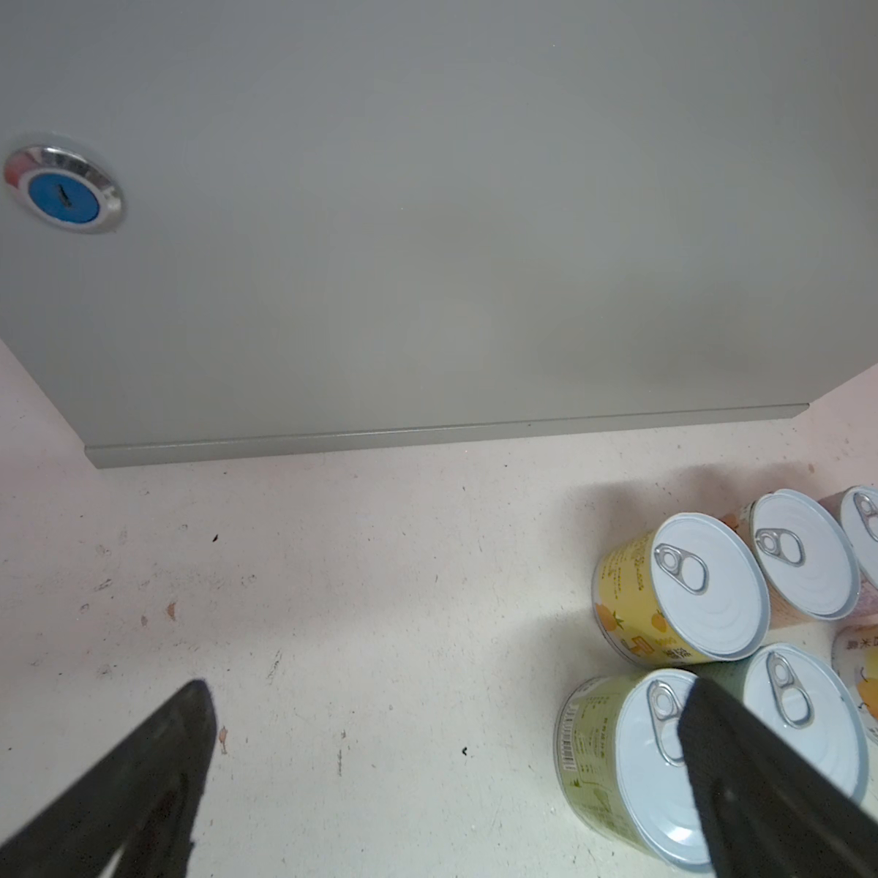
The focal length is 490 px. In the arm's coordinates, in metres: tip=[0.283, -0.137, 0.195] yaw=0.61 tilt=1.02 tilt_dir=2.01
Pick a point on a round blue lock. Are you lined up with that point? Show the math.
Round blue lock: at (61, 196)
Spot straight below the gripper: (340, 732)
Gap right in the picture ≈ -0.108 m
Gap up in the picture ≈ 0.118 m
Picture right, in the arm's axes = (cos(yaw), sin(yaw)) = (cos(0.61), sin(0.61)) = (0.820, 0.573)
Picture up, in the arm's axes = (-sin(yaw), cos(yaw)) = (-0.573, 0.820)
Move = gap right × picture right + gap up × picture up = -0.108 × (0.820, 0.573) + 0.118 × (-0.573, 0.820) = (-0.156, 0.035) m
Target = tip + move = (0.283, -0.137) + (-0.156, 0.035) = (0.127, -0.102) m
Distance to move = √((-0.156)² + 0.035²) = 0.160 m
Lined up (within 0.02 m)? 0.160 ≥ 0.02, so no
